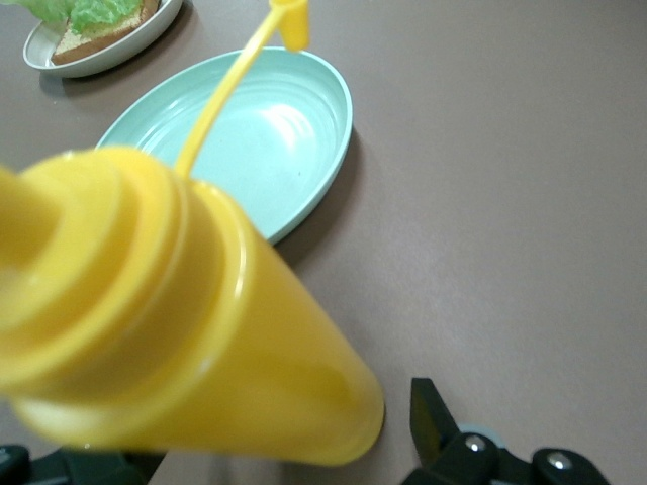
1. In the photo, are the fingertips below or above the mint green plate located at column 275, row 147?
The fingertips appear below the mint green plate located at column 275, row 147 in the photo.
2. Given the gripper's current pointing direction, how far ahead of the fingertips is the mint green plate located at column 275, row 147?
About 121 mm.
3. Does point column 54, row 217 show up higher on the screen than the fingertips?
Yes.
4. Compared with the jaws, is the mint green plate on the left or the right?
Left.
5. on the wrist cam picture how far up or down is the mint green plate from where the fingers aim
Nudge it 114 mm up.
